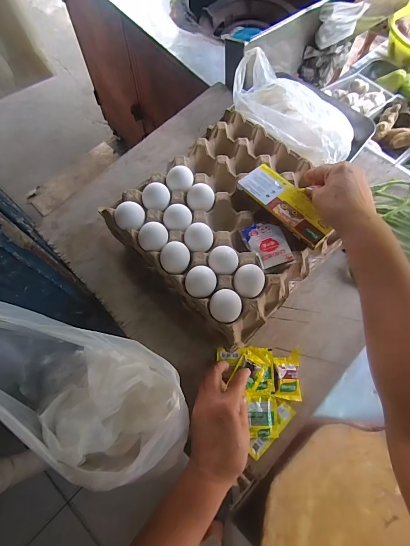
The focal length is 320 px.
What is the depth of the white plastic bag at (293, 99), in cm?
59.8
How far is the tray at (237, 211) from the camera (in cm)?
49.6
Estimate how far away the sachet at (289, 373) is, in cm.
48.9
